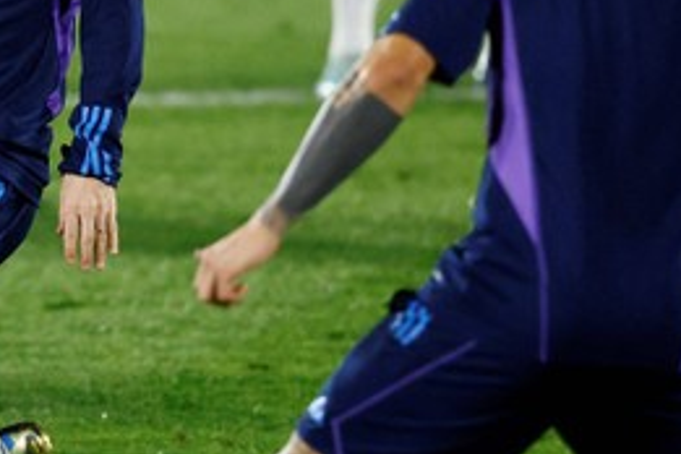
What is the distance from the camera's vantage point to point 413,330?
10158 millimetres

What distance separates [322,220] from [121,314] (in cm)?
235

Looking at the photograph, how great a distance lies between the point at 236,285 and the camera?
10142 mm

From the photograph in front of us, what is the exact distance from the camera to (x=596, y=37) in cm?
992

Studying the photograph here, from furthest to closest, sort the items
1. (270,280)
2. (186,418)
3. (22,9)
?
1. (270,280)
2. (186,418)
3. (22,9)

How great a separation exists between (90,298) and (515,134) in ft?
27.0

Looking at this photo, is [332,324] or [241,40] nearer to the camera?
[332,324]

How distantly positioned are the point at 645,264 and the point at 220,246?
642 millimetres

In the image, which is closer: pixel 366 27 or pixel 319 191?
pixel 319 191

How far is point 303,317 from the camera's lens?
17.7 metres

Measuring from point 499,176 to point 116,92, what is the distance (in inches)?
109

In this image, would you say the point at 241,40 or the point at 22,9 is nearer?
the point at 22,9

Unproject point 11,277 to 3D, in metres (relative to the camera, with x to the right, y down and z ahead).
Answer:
(-0.93, 0.14, 18.74)

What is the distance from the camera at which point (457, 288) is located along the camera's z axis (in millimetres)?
10120

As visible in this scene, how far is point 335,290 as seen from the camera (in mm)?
18276

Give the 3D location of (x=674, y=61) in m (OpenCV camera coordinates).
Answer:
(0.50, -0.25, 9.95)

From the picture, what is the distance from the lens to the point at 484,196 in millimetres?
10174

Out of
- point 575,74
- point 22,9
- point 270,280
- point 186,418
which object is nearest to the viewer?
point 575,74

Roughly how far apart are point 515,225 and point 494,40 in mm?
324

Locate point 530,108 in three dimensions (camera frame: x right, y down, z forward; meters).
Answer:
(0.29, -0.18, 9.97)

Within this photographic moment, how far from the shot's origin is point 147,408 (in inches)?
625

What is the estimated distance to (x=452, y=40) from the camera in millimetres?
9974

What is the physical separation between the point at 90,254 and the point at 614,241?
8.73 feet
